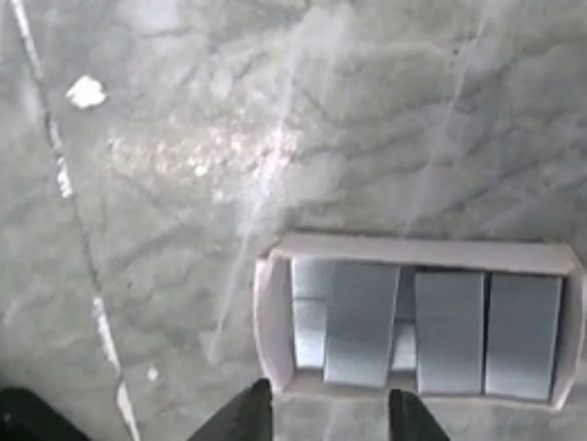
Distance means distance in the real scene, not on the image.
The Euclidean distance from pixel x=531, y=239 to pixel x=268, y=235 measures 5.1 cm.
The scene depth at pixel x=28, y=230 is 18.3 cm.
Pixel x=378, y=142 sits 16.3 cm from the camera.
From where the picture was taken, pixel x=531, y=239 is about 16.5 cm away.
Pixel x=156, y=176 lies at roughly 17.3 cm from the camera.
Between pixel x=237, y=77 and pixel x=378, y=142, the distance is 2.8 cm.
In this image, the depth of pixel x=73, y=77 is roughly 16.8 cm.
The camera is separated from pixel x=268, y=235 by 17.5 cm.
